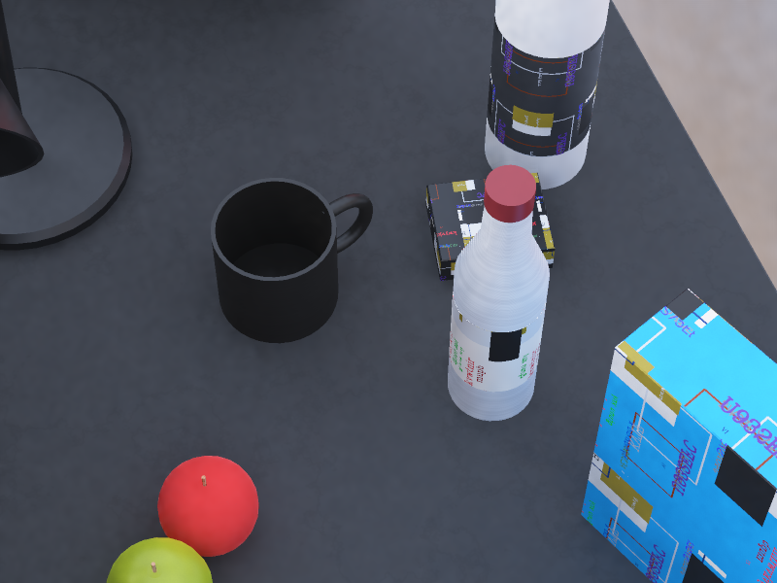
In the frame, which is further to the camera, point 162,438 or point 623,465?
point 162,438

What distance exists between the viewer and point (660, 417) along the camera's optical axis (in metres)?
1.078

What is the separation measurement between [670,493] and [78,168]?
51.5cm

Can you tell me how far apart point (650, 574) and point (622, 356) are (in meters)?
0.212

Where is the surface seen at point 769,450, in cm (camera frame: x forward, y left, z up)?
(103.4, -20.9, -8.7)

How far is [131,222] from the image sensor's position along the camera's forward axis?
137.7cm

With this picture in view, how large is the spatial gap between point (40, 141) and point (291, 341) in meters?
0.249

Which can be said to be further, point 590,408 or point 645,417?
point 590,408

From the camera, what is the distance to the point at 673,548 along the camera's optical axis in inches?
46.00

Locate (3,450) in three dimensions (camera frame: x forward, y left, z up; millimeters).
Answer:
(1275, 260, -107)

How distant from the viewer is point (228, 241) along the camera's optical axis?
1.326m

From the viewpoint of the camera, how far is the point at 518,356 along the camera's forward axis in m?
1.222

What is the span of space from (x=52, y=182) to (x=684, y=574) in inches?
21.09

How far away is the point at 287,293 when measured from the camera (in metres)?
1.270

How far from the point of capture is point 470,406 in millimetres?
1281

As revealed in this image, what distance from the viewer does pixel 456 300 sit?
1.200 m
